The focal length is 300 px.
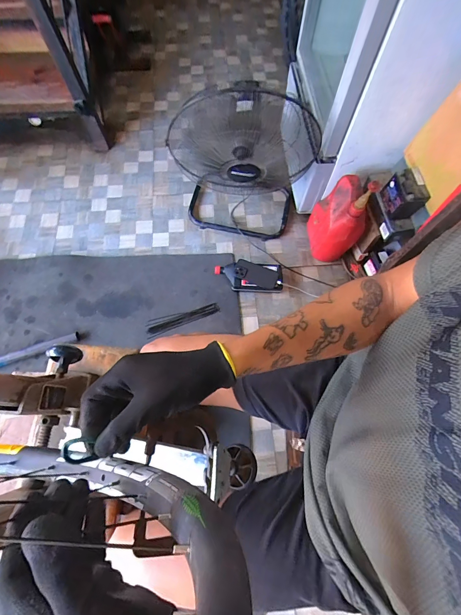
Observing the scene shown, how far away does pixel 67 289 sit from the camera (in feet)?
3.638

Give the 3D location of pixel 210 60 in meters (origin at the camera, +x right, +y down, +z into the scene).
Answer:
(-0.092, -1.133, 1.352)

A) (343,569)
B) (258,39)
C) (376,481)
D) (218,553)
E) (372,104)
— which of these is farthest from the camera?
(258,39)

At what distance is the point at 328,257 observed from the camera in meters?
1.142

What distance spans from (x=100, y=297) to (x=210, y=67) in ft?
3.893

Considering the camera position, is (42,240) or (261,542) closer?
(261,542)

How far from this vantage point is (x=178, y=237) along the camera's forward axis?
124.2 centimetres

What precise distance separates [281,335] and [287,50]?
1.796m

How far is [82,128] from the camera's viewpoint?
4.175ft

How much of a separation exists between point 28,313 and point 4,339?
118 mm

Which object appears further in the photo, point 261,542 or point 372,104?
point 372,104

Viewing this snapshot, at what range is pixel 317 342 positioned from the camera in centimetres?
34.6

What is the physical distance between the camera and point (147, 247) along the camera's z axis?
1232 millimetres

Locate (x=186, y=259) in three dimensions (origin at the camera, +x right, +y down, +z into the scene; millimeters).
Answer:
(-179, -197, 1204)

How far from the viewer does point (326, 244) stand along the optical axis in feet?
3.522

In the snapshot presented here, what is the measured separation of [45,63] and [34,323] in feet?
3.379

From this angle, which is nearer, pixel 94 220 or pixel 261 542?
pixel 261 542

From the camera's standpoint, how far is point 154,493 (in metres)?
0.237

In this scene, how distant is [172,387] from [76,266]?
3.445ft

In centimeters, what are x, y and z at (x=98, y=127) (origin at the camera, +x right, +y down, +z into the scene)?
(-55.9, -76.3, 125.0)

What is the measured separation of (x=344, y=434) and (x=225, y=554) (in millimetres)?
322

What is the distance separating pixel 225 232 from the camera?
1.244 meters

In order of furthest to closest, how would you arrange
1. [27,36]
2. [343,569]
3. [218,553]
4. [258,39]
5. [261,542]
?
[258,39] > [27,36] > [261,542] > [343,569] > [218,553]
